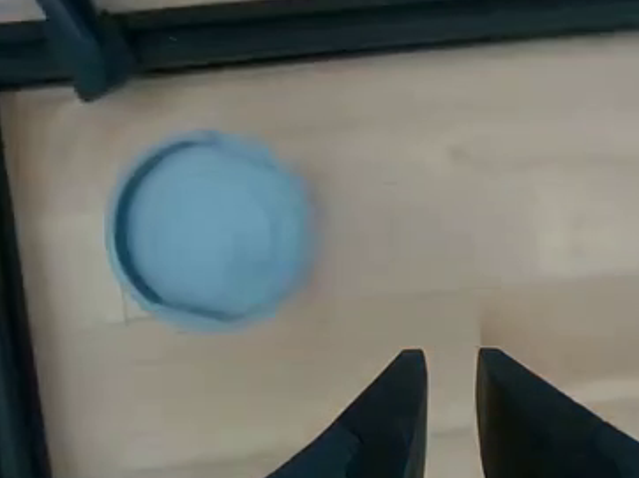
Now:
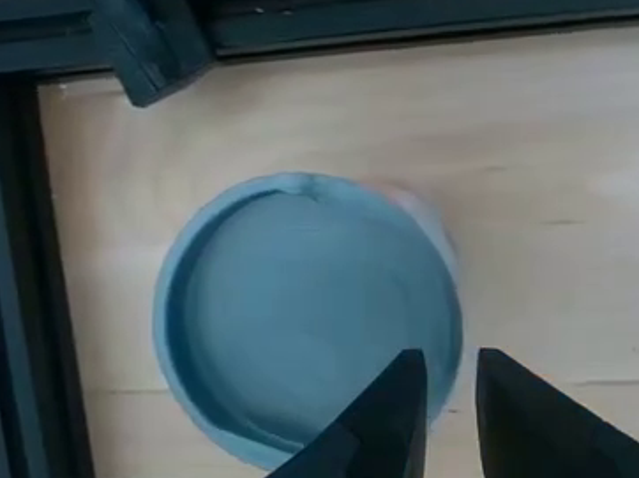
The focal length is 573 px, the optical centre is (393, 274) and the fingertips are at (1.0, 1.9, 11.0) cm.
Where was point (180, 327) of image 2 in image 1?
[124, 241]
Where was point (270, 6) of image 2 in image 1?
[183, 36]
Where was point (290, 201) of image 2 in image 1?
[200, 152]
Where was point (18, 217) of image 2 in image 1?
out of view
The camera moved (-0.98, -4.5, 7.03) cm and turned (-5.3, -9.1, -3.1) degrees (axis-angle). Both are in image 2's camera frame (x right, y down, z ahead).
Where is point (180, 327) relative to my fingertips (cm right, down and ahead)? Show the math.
In image 1: (124, 241)
Lens distortion: small
With the camera's turn undone = (124, 241) rotated by (5.3, 9.1, 3.1) degrees = (229, 179)
Shift in y = 179 - 327 = -148 px
Pixels from centre = 179 - 274 = -95 px
Depth = (focal length * move down - pixels from centre * move ahead) / shift = (573 * (-4.5) - (-95) * 7.03) / (-148) = (-2578.5 - (-667.85)) / (-148) = -1910.65 / (-148) = 12.9 cm
Right of the camera = (x - centre x) * depth / focal length = (180 - 393) * 12.9 / 573 = -4.8 cm
Down from the camera = (y - centre y) * depth / focal length = (327 - 274) * 12.9 / 573 = 1.2 cm
From the fingertips = (right, down, depth) - fingertips = (-4.8, 1.2, 12.9) - (1.0, 1.9, 11.0) = (-5.8, -0.7, 1.9) cm
Between the fingers? no
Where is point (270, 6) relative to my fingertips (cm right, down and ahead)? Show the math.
In image 1: (183, 36)
Lens distortion: small
With the camera's turn undone = (183, 36) rotated by (5.3, 9.1, 3.1) degrees = (289, -26)
Shift in y = -26 - 6 = -32 px
Pixels from centre = -26 - 274 = -300 px
Depth = (focal length * move down - pixels from centre * move ahead) / shift = (573 * (-4.5) - (-300) * 7.03) / (-32) = (-2578.5 - (-2109)) / (-32) = -469.5 / (-32) = 14.7 cm
Right of the camera = (x - centre x) * depth / focal length = (270 - 393) * 14.7 / 573 = -3.2 cm
Down from the camera = (y - centre y) * depth / focal length = (6 - 274) * 14.7 / 573 = -6.9 cm
From the fingertips = (right, down, depth) - fingertips = (-3.2, -6.9, 14.7) - (1.0, 1.9, 11.0) = (-4.2, -8.8, 3.7) cm
Between the fingers? no
